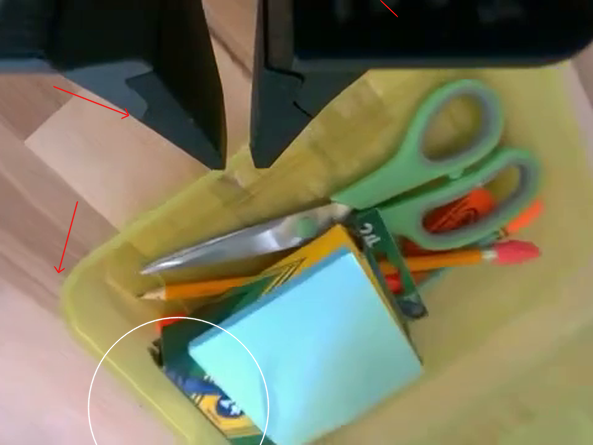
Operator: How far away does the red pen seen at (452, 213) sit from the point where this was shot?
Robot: approx. 21.0 cm
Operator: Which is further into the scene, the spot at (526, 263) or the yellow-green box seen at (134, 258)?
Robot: the spot at (526, 263)
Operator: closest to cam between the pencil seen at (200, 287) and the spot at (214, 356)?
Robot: the spot at (214, 356)
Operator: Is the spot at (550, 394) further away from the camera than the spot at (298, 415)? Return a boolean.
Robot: true
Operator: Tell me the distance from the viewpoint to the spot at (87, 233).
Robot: approx. 17.8 cm
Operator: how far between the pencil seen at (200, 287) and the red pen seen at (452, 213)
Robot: approx. 13.2 cm
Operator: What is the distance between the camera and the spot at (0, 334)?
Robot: approx. 18.2 cm
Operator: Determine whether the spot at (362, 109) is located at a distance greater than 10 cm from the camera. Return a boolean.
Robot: true
